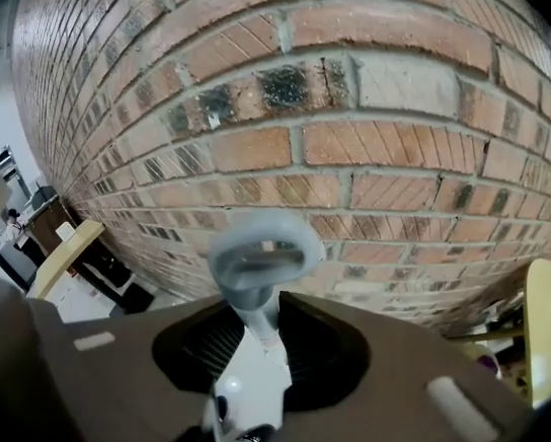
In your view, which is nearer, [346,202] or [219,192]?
[346,202]

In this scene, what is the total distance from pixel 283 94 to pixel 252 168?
0.314 feet

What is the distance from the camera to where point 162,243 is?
43.2 cm

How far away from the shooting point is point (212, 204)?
10.04 inches

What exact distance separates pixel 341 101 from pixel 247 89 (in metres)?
0.10

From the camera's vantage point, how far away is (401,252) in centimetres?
22.2

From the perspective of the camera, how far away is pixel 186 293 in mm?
804

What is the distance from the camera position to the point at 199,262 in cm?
43.2

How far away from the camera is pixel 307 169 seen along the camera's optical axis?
7.02 inches

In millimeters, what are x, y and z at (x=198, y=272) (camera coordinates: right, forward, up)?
(-273, 490, -183)

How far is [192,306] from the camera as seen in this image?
0.228 ft

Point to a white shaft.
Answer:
[249,382]

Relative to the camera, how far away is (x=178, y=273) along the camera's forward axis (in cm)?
57.7

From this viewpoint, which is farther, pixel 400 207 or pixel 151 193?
pixel 151 193

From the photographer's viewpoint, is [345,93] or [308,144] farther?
[308,144]

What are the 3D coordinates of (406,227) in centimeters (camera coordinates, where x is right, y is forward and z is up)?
(19.5, 19.0, -1.0)

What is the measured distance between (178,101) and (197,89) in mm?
35

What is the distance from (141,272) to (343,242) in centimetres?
145.6
